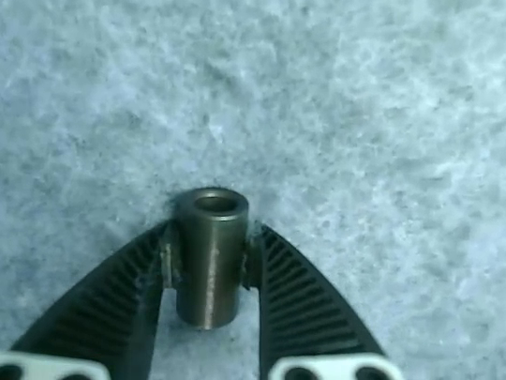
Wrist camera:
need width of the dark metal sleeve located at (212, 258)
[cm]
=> 1.7 cm
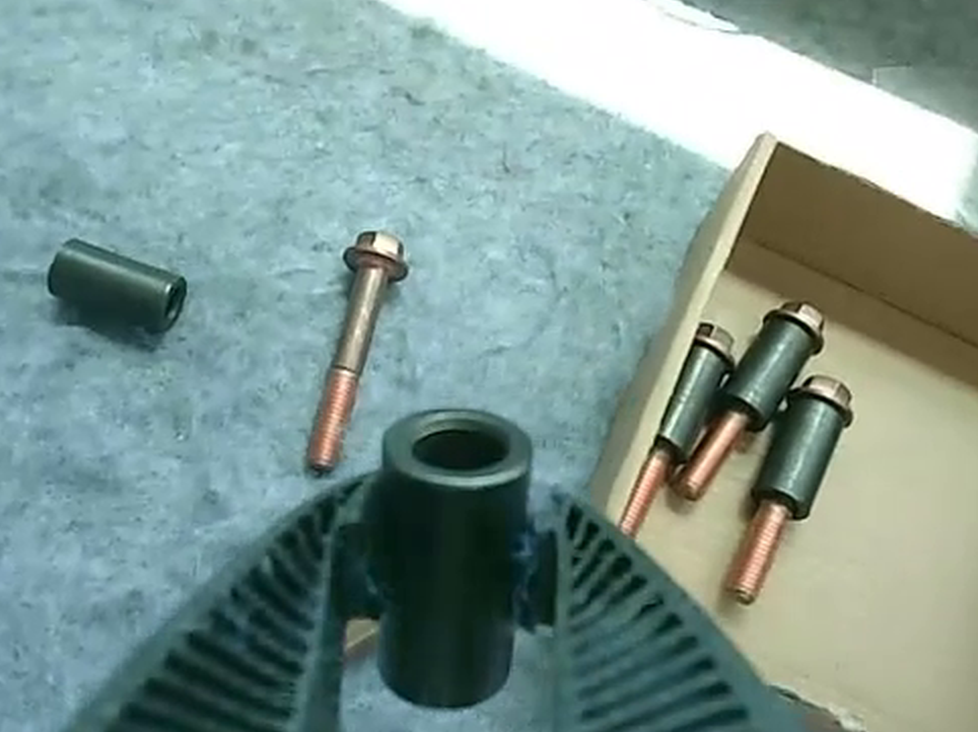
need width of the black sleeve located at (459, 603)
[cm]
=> 2.0 cm
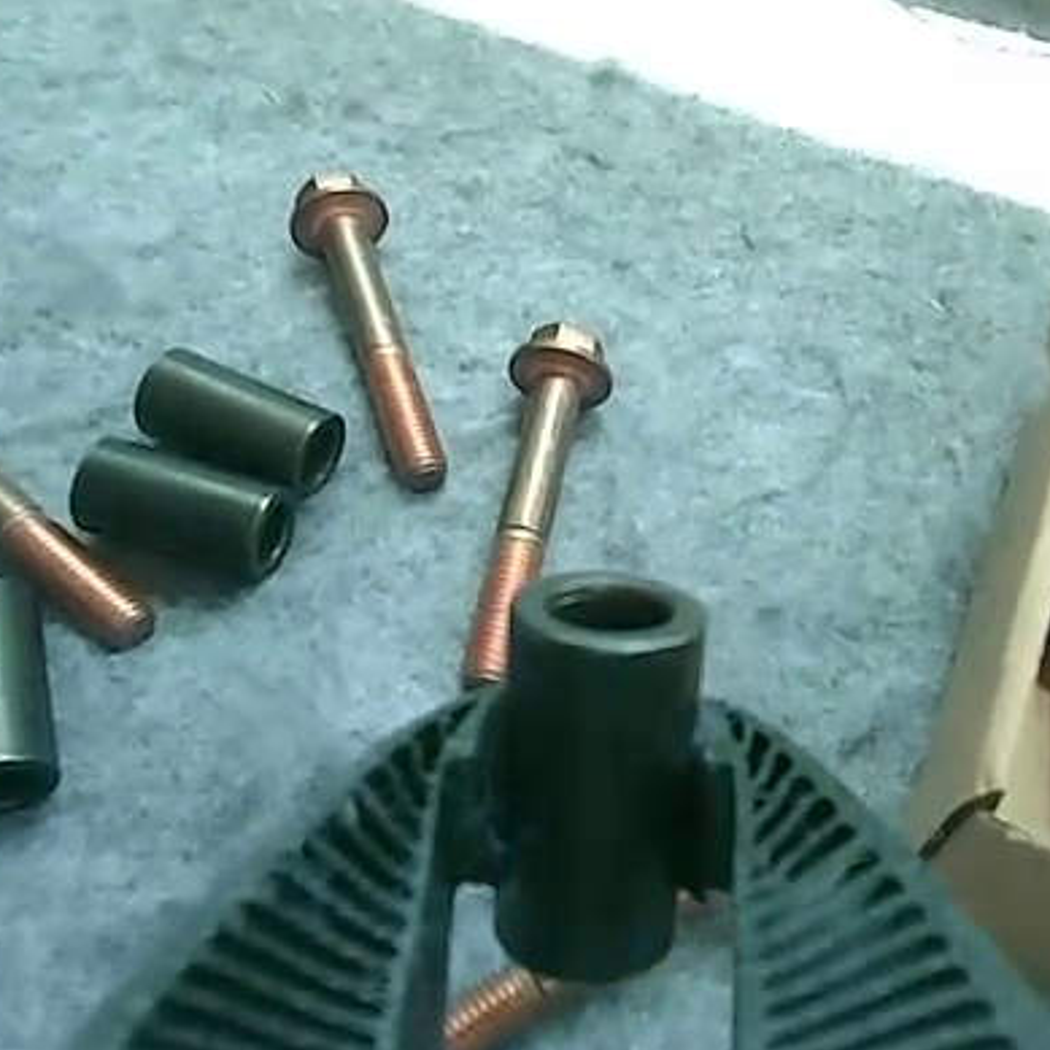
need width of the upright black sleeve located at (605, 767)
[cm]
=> 2.2 cm
